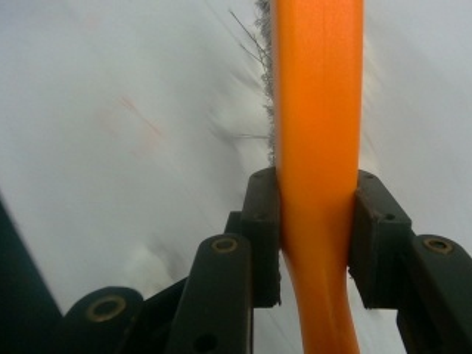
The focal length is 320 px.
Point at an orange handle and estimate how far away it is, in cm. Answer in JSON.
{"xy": [316, 25], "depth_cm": 7.9}
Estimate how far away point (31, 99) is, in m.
0.236
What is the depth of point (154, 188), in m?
0.217
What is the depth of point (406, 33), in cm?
23.5
